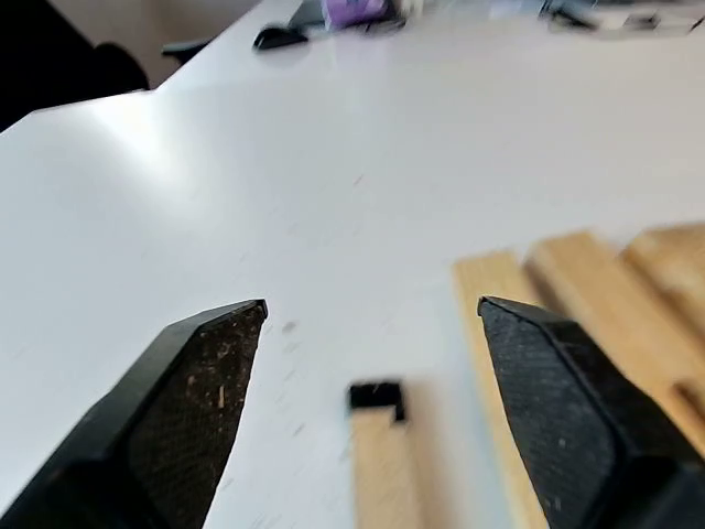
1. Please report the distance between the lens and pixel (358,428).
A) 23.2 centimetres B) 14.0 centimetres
B
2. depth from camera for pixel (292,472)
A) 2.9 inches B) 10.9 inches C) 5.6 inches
C
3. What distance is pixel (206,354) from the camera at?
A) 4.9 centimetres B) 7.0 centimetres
B
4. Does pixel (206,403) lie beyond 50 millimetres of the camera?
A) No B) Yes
B
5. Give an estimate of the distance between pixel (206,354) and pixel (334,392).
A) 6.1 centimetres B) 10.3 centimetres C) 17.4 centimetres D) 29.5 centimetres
B
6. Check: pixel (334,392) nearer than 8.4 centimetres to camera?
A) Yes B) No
B
